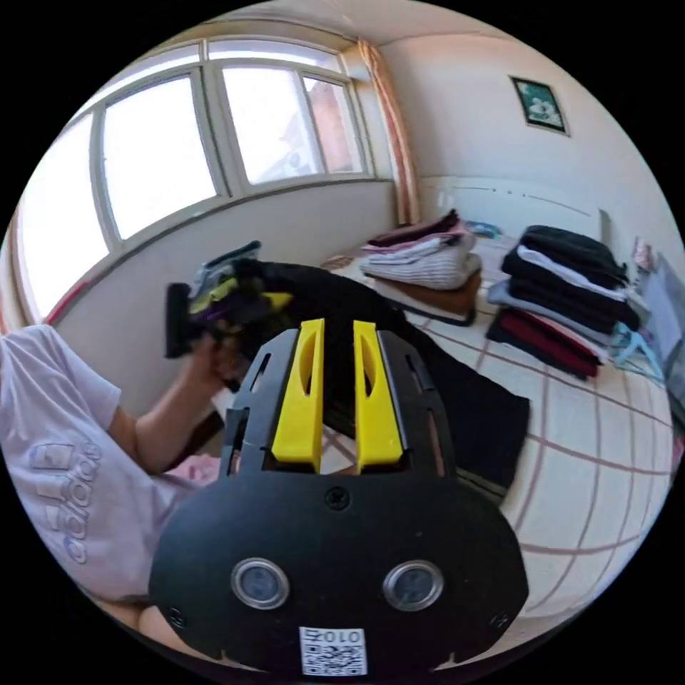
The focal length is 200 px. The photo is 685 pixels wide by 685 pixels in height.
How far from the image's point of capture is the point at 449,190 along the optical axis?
1.413m

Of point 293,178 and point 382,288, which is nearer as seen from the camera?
point 382,288

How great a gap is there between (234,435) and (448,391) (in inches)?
15.16

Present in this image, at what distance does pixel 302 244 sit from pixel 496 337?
1.108 metres

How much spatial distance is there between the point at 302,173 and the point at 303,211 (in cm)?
42.3

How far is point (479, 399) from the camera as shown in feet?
1.071

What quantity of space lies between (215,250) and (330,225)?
755 millimetres

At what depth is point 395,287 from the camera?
60.8 cm

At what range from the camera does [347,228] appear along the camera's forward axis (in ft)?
4.245

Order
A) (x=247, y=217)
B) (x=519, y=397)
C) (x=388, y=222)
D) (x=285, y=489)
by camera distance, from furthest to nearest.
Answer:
(x=388, y=222) > (x=247, y=217) > (x=519, y=397) > (x=285, y=489)

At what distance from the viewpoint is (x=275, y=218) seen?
91.8 centimetres

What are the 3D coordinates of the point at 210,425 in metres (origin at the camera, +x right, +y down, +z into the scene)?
(-0.864, 0.483, 1.070)

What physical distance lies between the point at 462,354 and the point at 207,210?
117.6cm

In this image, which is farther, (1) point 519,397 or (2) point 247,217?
(2) point 247,217

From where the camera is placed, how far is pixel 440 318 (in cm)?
56.1

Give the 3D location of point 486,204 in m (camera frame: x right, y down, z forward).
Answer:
(1.325, -1.356, 1.264)

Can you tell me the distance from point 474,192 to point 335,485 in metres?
2.297

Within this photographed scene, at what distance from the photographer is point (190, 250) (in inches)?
26.86

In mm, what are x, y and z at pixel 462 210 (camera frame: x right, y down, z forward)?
(1164, -1372, 1456)

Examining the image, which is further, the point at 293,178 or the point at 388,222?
the point at 388,222

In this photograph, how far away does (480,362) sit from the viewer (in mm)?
425

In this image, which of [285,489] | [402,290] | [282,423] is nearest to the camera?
[285,489]

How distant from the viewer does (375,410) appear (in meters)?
0.073
